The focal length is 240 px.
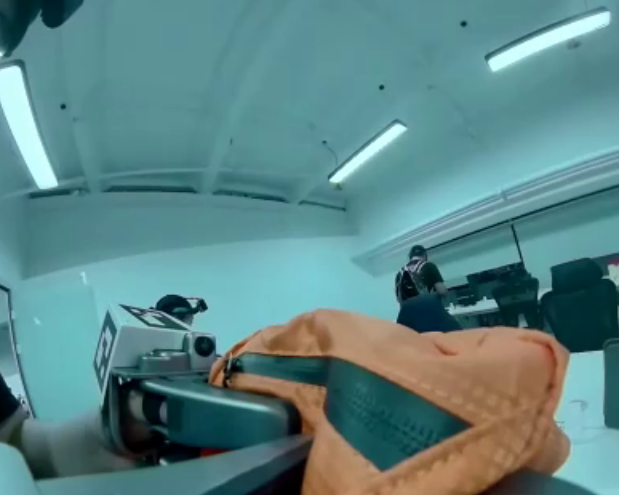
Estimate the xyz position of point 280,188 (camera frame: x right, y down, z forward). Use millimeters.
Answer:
(-476, -979, 4091)

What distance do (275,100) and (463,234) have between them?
3125mm

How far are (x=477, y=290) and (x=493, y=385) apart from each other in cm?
382.4

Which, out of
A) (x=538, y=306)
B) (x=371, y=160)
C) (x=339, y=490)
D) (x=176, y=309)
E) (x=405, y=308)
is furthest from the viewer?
(x=371, y=160)

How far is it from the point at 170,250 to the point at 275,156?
1813mm

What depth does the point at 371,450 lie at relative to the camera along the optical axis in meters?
0.06

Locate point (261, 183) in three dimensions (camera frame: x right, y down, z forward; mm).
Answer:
(-759, -1020, 3922)

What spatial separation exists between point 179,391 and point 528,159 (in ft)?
12.12

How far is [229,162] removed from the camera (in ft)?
10.80

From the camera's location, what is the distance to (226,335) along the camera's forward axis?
2.65m

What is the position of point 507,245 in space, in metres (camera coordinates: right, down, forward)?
(2.825, -0.170, 2.860)

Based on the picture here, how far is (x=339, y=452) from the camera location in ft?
0.22

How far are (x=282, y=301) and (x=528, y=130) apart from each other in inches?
152.69

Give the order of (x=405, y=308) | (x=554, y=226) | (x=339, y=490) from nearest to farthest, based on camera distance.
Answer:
(x=339, y=490) → (x=405, y=308) → (x=554, y=226)

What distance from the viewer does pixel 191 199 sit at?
334.0cm

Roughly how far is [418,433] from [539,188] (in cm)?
354.1

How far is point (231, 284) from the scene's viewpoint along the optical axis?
2993 mm

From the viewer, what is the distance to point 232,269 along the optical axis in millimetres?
3097

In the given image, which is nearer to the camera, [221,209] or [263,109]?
[263,109]

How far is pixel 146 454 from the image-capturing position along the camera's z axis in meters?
0.12

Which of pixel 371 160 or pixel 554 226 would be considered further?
pixel 371 160

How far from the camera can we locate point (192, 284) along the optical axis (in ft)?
9.14

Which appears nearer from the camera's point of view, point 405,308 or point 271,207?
point 405,308
